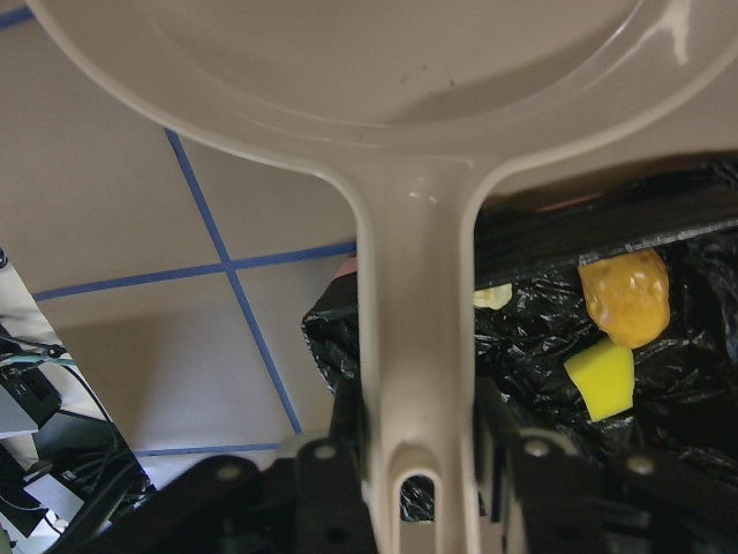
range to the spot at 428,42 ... 18.9cm
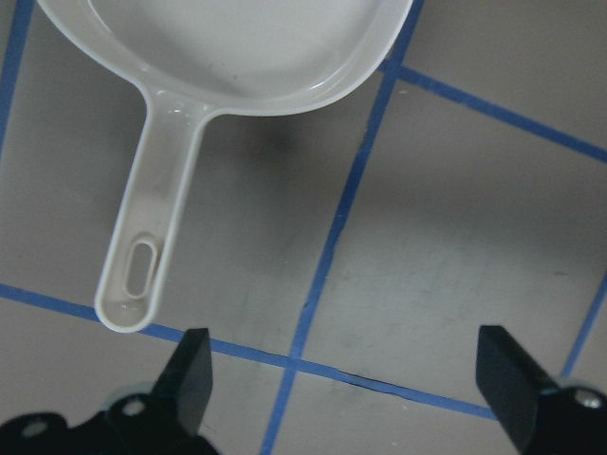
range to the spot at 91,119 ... 29.6cm
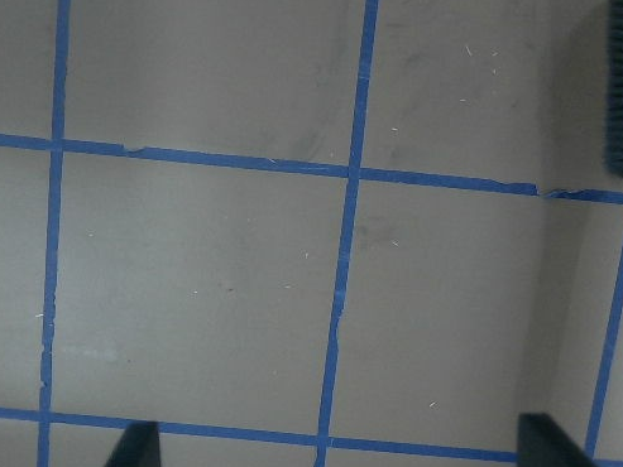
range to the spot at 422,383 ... 51.4cm
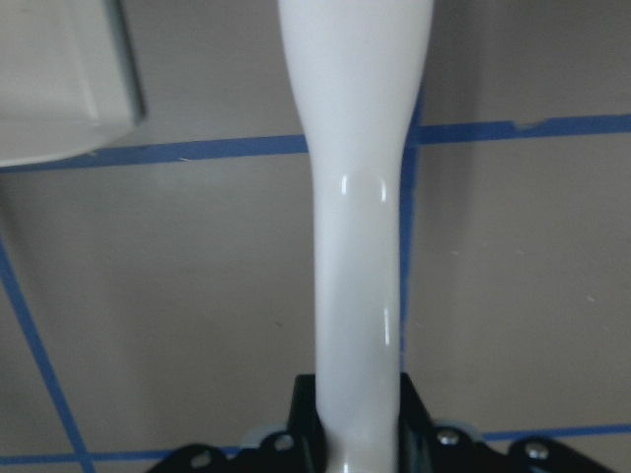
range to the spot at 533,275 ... 27.9cm
